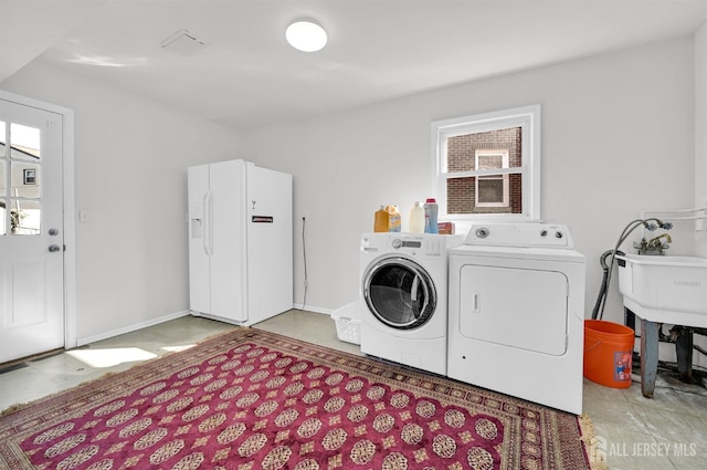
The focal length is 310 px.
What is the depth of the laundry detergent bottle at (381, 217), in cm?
269.5
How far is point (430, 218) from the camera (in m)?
2.525
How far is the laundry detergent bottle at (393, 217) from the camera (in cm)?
263.3
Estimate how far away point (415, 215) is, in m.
2.725
